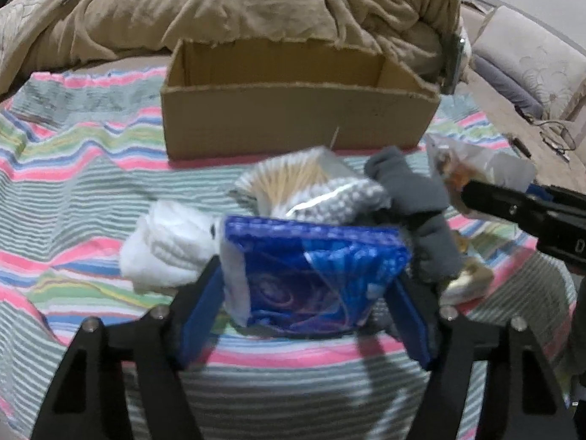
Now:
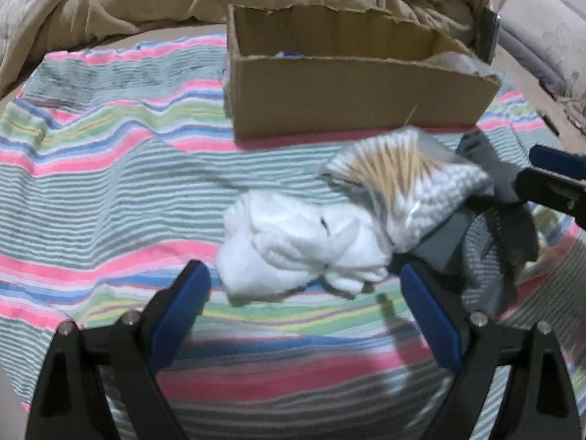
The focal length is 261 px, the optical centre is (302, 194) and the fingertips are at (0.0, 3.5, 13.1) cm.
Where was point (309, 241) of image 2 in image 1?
[190, 241]
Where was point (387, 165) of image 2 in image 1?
[281, 180]
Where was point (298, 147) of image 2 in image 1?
[220, 167]
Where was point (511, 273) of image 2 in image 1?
[436, 291]
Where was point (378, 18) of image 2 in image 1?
[319, 46]
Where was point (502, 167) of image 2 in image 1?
[410, 180]
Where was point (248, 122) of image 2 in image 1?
[177, 145]
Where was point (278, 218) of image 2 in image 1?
[172, 222]
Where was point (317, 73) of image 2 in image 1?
[236, 101]
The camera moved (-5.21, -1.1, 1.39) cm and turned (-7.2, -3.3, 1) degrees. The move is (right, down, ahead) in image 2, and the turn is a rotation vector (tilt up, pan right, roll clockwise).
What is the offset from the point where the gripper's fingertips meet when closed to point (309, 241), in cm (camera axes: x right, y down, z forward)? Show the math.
In image 1: (190, 241)
Lens distortion: too large to triangulate
Estimated depth: about 11.4 cm
Right of the camera = (x - centre x) * depth / focal length = (309 - 302) * 11.4 / 261 = 0.3 cm
Down from the camera = (y - centre y) * depth / focal length = (241 - 194) * 11.4 / 261 = 2.1 cm
Offset = (right, down, depth) - fingertips = (0.3, 2.1, 11.4) - (0.0, 3.5, 13.1) = (0.3, -1.4, -1.7) cm
Between the fingers? maybe
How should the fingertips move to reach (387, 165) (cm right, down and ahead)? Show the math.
In image 1: (281, 180)
Lens distortion: small
Without the rotation = (281, 180) rotated by (7.2, 3.3, -1) degrees = (295, 147)
Parallax in x = 295 - 387 = -92 px
Pixels from centre = 295 - 302 = -7 px
Depth = (focal length * move right - pixels from centre * move ahead) / parallax = (261 * (-5.21) - (-7) * 1.39) / (-92) = (-1359.81 - (-9.73)) / (-92) = -1350.08 / (-92) = 14.7 cm
Right of the camera: about 5.0 cm
Down from the camera: about -1.7 cm
Offset = (right, down, depth) - fingertips = (5.0, -1.7, 14.7) - (0.0, 3.5, 13.1) = (5.0, -5.2, 1.6) cm
Between the fingers? no
